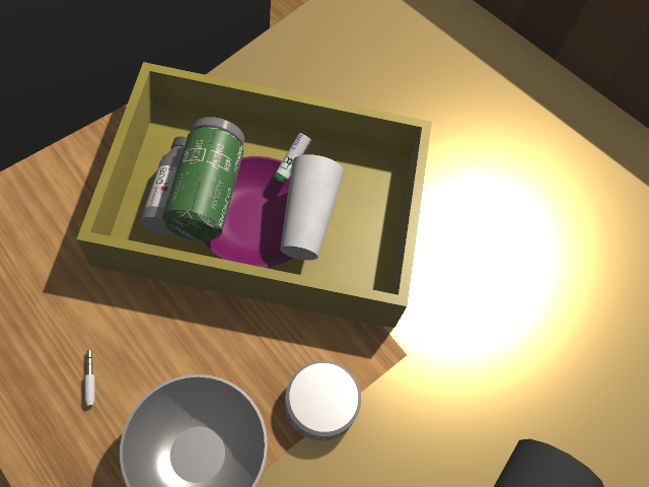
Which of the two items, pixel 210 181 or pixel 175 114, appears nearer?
pixel 210 181

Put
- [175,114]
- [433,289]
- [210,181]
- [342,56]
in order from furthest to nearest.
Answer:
[342,56] → [175,114] → [433,289] → [210,181]

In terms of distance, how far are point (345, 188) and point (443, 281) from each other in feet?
0.587

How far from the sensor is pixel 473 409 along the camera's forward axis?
828 millimetres

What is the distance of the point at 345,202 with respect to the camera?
0.927 meters

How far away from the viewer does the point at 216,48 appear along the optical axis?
1.518 meters

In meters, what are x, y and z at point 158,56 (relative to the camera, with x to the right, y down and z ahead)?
(-0.326, -0.368, 1.380)

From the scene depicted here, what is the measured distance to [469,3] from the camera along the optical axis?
43.70 inches

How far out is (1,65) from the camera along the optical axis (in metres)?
1.088

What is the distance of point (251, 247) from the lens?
0.882 metres

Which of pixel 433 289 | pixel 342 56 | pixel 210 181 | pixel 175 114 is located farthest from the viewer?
pixel 342 56

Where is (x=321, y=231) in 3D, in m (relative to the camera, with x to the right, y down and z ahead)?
(-0.003, -0.014, 0.829)

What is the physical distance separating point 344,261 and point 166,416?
0.936 feet

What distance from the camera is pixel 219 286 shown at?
84.1 centimetres

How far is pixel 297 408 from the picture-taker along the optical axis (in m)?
0.772

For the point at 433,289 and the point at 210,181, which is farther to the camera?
the point at 433,289

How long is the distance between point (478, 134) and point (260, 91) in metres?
0.320

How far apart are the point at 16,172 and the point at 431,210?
542 millimetres

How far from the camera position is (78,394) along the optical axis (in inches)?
31.09

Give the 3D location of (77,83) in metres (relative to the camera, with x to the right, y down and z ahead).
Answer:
(-0.440, -0.285, 1.252)

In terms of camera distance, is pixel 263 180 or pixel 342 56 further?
pixel 342 56

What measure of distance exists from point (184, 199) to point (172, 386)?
20.7 centimetres

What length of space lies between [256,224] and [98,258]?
0.195m
